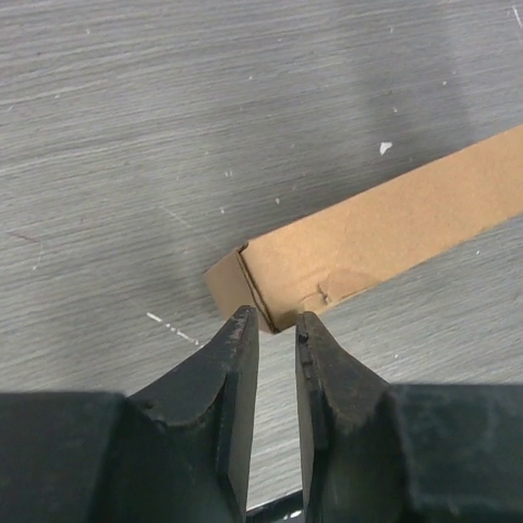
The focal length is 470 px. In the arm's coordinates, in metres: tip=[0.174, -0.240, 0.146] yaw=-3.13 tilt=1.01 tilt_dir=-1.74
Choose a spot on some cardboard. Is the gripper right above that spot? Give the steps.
Cardboard: pixel (303, 267)
Spot straight below the gripper: (272, 320)
Error right in the image ~ 0.010 m
Error up in the image ~ 0.018 m
Image right, in the arm's axes = (cos(yaw), sin(yaw)) = (cos(-3.13), sin(-3.13)) = (-1.000, -0.012)
Image up, in the arm's axes = (-sin(yaw), cos(yaw)) = (0.012, -1.000)
Move = error right * image right + error up * image up = 0.010 * (-1.000, -0.012) + 0.018 * (0.012, -1.000) = (-0.010, -0.018) m
Goal = tip + move = (0.174, -0.240) + (-0.010, -0.018) = (0.164, -0.258) m
Distance to move = sqrt((-0.010)**2 + (-0.018)**2) = 0.021 m
Lined up (within 0.02 m)? 0.021 >= 0.02, so no
